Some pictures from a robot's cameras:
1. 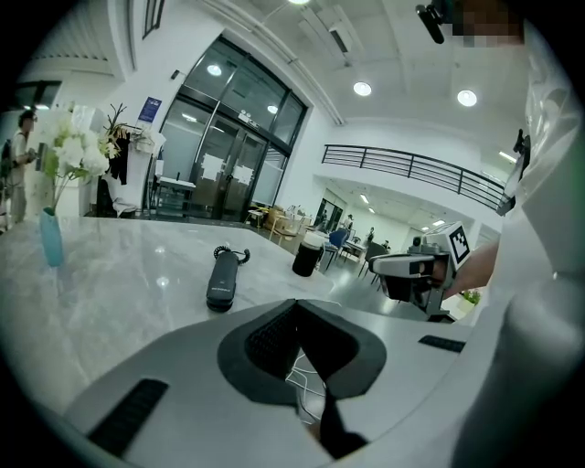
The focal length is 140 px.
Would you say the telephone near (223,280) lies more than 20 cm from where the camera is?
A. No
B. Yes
B. Yes
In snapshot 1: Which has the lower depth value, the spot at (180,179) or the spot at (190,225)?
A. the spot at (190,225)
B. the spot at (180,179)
A. the spot at (190,225)
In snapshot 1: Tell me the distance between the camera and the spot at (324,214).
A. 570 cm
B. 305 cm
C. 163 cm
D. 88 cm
A. 570 cm
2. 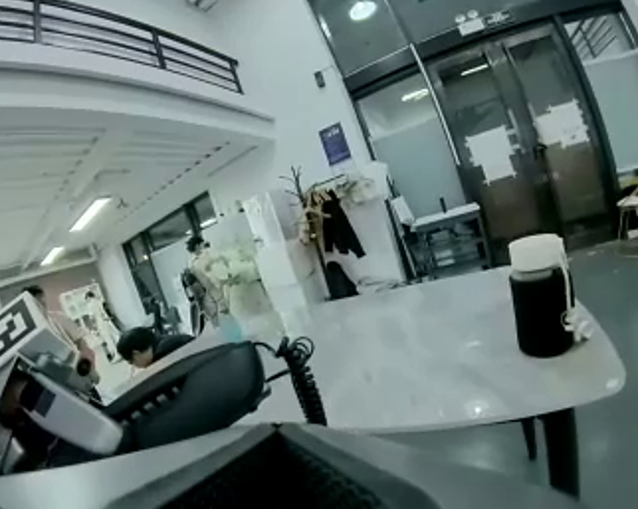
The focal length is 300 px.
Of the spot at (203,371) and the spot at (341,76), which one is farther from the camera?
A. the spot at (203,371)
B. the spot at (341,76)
B. the spot at (341,76)
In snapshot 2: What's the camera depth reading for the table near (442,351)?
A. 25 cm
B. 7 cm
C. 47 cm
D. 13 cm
C. 47 cm
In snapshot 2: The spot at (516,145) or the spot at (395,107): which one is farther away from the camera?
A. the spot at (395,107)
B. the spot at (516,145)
A. the spot at (395,107)
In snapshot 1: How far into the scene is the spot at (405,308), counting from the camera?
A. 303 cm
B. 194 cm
B. 194 cm
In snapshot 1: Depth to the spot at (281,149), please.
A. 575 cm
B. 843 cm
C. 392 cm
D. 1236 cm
C. 392 cm
